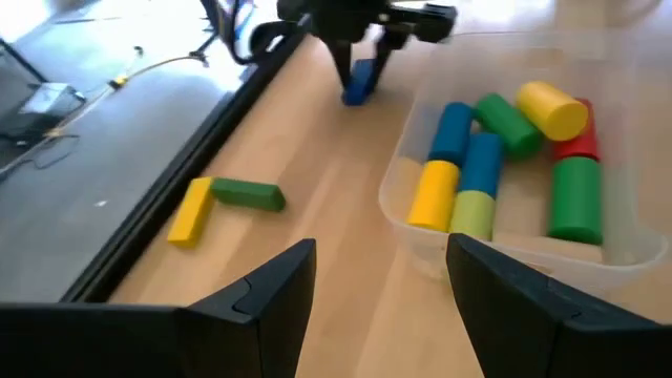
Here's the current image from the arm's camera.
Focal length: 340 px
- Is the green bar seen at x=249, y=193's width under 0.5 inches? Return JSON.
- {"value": false}
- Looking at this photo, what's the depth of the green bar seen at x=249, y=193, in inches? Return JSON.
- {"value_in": 12.6}
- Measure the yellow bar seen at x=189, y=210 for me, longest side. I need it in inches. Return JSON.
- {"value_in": 3.0}
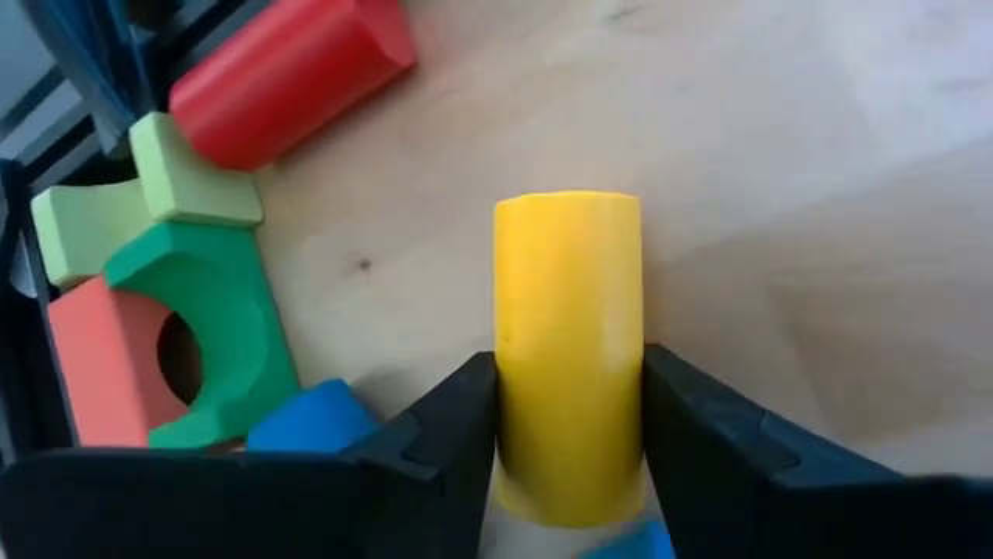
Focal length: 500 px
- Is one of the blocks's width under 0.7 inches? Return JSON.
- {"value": false}
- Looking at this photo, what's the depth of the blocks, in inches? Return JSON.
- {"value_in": 3.6}
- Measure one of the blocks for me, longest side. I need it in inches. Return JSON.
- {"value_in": 2.4}
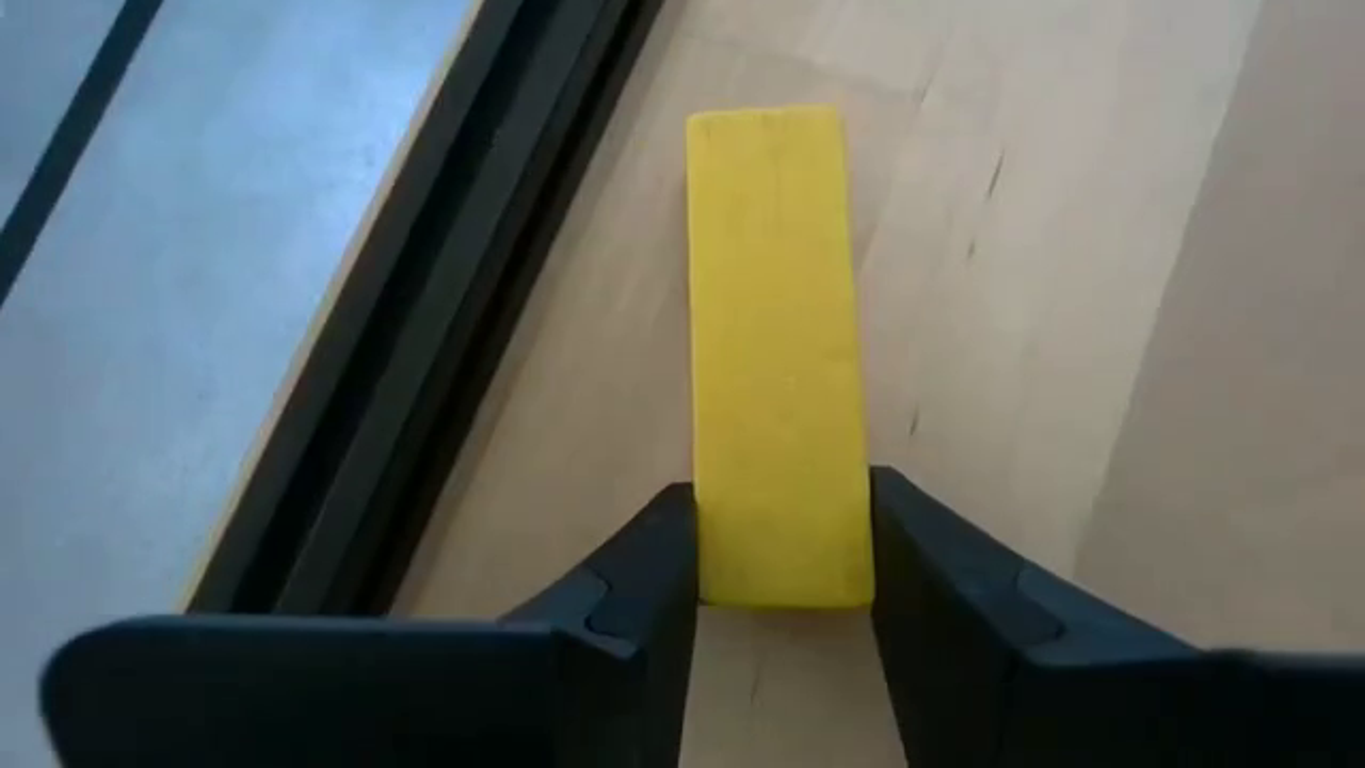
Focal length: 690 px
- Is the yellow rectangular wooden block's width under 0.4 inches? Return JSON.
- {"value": false}
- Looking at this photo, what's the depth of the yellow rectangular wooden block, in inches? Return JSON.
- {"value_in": 4.0}
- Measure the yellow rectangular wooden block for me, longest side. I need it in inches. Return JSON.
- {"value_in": 2.9}
